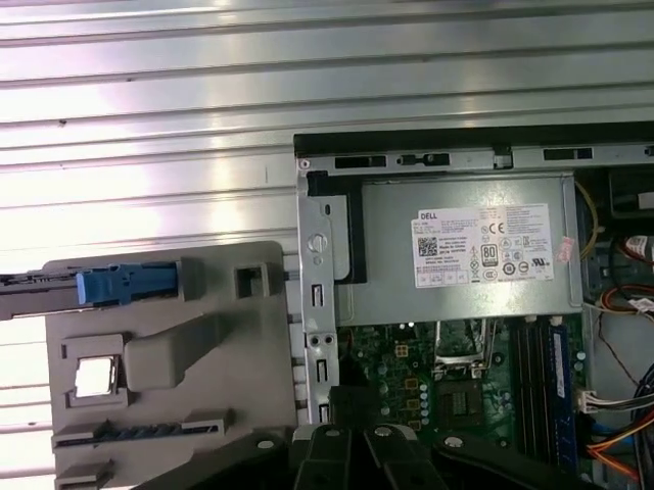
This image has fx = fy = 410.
Looking at this photo, what's the depth of the square silver processor chip located at [96, 372]?
a. 35.5 centimeters
b. 52.6 centimeters
Answer: a.
2 centimeters: is the square silver processor chip located at [96, 372] wider than that?
a. No
b. Yes
Answer: b.
